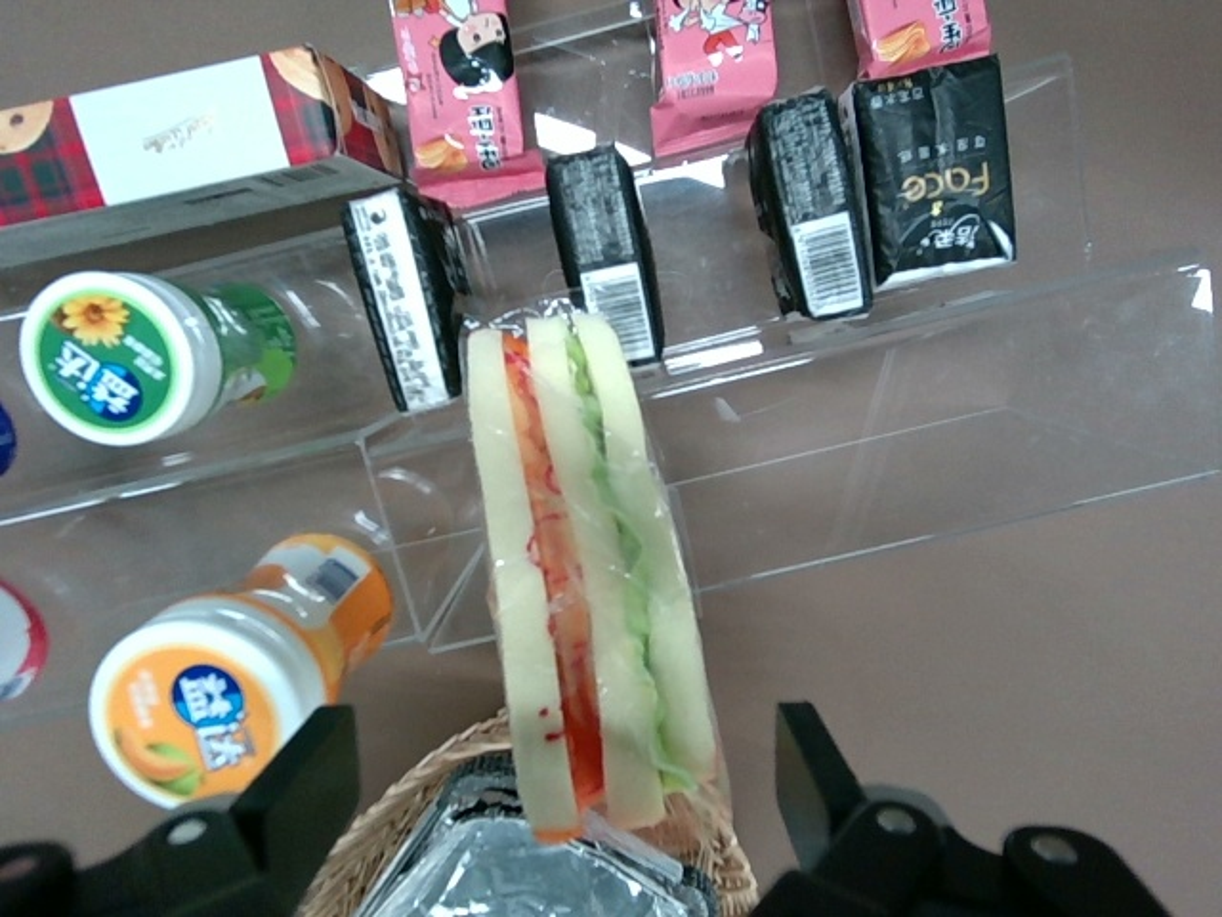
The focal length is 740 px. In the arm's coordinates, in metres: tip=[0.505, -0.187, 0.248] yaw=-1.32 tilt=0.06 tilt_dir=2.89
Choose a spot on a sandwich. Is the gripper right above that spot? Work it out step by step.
Sandwich: at (585, 574)
Spot straight below the gripper: (581, 668)
Offset right in the image ≈ 0.000 m
Offset up in the image ≈ 0.017 m
Image right, in the arm's axes = (cos(yaw), sin(yaw)) = (cos(-1.32), sin(-1.32)) = (0.248, -0.969)
Image up, in the arm's axes = (-sin(yaw), cos(yaw)) = (0.969, 0.248)
Move = offset right · image right + offset up · image up = 0.000 · (0.248, -0.969) + 0.017 · (0.969, 0.248) = (0.016, 0.004) m
New position = tip + move = (0.505, -0.187) + (0.016, 0.004) = (0.521, -0.183) m
Length of the move = √(0.016² + 0.004²) = 0.016 m
Lined up (within 0.02 m)? 0.016 < 0.02, so yes
